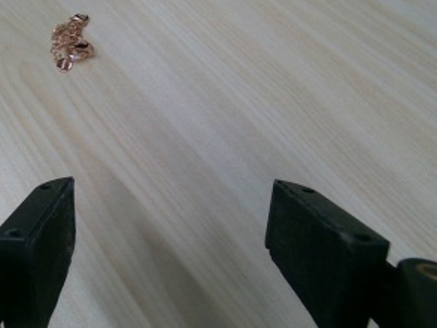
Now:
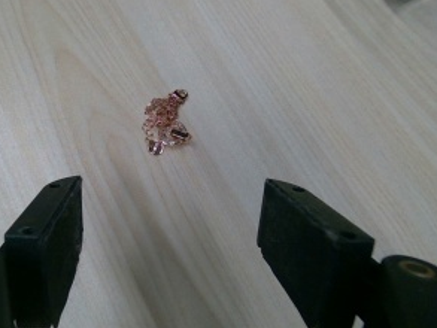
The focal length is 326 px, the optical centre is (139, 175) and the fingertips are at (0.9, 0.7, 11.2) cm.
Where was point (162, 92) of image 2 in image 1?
[64, 18]
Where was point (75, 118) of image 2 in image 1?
out of view
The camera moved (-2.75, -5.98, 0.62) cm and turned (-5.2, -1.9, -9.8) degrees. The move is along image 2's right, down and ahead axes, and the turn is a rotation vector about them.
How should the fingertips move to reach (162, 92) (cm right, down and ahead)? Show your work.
Same point in image 1: (64, 18)
Lens distortion: small
Corrected for the turn = (64, 18) rotated by (5.2, 1.9, 9.8) degrees = (103, -29)
Disparity in y = -29 − 92 = -121 px
Pixels from centre = -29 − 175 = -204 px
Depth = (focal length × move down − pixels from centre × move ahead) / disparity = (326 × (-5.98) − (-204) × 0.62) / (-121) = (-1949.48 − (-126.48)) / (-121) = -1823 / (-121) = 15.1 cm
Right of the camera = (x − centre x) × depth / focal length = (162 − 139) × 15.1 / 326 = 1.1 cm
Down from the camera = (y − centre y) × depth / focal length = (92 − 175) × 15.1 / 326 = -3.8 cm
Offset = (right, down, depth) − fingertips = (1.1, -3.8, 15.1) − (0.9, 0.7, 11.2) = (0.2, -4.5, 3.9) cm
Between the fingers? no
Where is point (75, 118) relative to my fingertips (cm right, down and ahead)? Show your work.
Same point in image 1: out of view, so can't triangulate
Estimated depth ≈ 15.0 cm
Right of the camera = (x − centre x) × depth / focal length = (75 − 139) × 15.0 / 326 = -2.9 cm
Down from the camera = (y − centre y) × depth / focal length = (118 − 175) × 15.0 / 326 = -2.6 cm
Offset = (right, down, depth) − fingertips = (-2.9, -2.6, 15.0) − (0.9, 0.7, 11.2) = (-3.8, -3.3, 3.8) cm
Between the fingers? no
